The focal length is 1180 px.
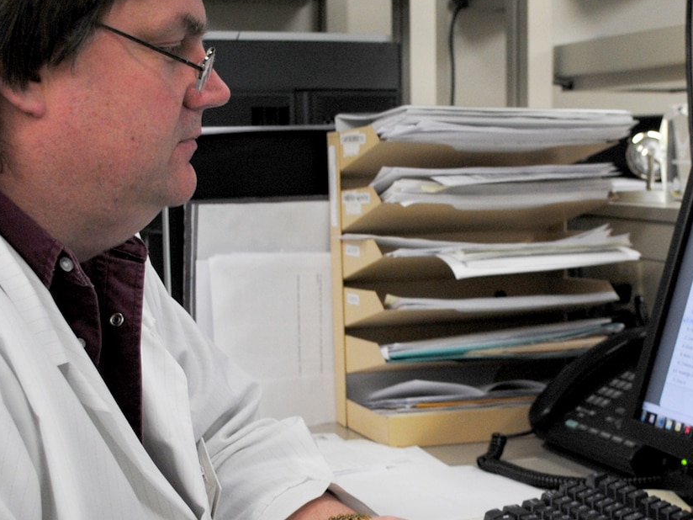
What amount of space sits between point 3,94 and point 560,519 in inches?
21.6

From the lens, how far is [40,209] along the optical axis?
0.97 metres

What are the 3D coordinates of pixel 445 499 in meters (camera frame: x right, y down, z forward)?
(0.10, 0.24, 1.17)

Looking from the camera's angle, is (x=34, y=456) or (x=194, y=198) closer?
(x=34, y=456)

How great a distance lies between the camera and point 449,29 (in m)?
2.74

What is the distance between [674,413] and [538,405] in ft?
1.16

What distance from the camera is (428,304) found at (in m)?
1.48

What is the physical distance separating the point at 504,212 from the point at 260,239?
0.37 m

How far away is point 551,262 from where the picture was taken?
4.82 ft

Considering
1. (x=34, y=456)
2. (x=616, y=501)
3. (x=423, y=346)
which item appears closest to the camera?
(x=34, y=456)

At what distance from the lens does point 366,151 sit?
61.0 inches

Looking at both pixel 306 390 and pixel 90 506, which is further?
pixel 306 390

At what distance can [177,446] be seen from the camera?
102 centimetres

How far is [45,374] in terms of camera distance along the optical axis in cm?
81

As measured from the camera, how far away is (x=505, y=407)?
1467 millimetres

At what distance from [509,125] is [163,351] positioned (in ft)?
1.89

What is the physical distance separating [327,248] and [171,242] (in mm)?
231

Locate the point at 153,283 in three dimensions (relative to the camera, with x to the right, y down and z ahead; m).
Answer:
(-0.22, 0.03, 1.36)

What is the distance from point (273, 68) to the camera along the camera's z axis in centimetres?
213

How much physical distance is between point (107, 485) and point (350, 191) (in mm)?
825

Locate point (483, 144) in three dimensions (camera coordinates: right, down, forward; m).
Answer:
(0.17, -0.15, 1.49)

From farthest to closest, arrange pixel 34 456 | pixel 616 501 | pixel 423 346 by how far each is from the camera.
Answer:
pixel 423 346
pixel 616 501
pixel 34 456

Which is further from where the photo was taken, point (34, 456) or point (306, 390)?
point (306, 390)
